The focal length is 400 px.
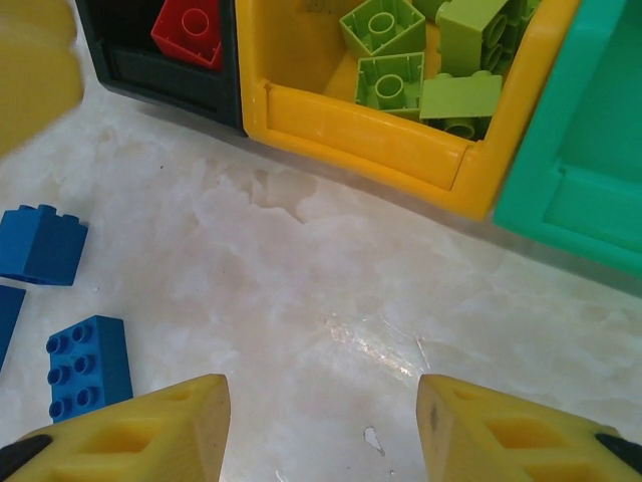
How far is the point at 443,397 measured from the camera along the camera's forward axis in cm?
7.6

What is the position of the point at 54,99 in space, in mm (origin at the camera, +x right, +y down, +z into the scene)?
(-69, -38, 102)

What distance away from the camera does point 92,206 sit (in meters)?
0.256

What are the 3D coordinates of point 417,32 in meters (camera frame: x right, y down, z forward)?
(0.047, -0.103, 0.191)

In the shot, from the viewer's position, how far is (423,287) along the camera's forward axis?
17.7 cm

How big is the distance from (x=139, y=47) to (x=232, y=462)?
0.242 metres

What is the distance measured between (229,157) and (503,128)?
0.156m

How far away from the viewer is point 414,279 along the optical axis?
17.9 centimetres

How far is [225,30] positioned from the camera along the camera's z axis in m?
0.170

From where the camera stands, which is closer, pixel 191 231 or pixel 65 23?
pixel 65 23

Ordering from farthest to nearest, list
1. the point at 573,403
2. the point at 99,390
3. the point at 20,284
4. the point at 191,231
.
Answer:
the point at 20,284, the point at 191,231, the point at 99,390, the point at 573,403

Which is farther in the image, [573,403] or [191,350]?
[191,350]

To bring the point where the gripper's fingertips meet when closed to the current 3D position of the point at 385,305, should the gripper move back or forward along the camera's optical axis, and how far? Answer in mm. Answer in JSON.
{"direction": "forward", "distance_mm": 86}

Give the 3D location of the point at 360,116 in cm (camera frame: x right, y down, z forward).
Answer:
(1.6, -5.2, 15.9)

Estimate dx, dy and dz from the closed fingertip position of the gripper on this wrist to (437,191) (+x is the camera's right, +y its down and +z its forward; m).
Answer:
(0.045, -0.056, 0.060)

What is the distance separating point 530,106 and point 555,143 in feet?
0.045

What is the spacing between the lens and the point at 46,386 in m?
0.223

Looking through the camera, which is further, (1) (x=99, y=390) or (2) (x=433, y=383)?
(1) (x=99, y=390)

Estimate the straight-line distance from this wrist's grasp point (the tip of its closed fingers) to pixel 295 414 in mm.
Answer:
94

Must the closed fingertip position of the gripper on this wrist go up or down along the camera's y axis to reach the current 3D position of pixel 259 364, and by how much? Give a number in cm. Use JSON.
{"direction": "down", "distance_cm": 2.2}

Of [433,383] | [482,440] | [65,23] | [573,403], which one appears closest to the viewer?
[482,440]

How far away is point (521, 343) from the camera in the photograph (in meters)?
0.158

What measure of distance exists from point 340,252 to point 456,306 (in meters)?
0.059

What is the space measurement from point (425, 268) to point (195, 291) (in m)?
0.121

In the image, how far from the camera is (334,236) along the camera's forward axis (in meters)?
0.197

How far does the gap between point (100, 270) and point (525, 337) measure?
231 mm

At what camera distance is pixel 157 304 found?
0.713 ft
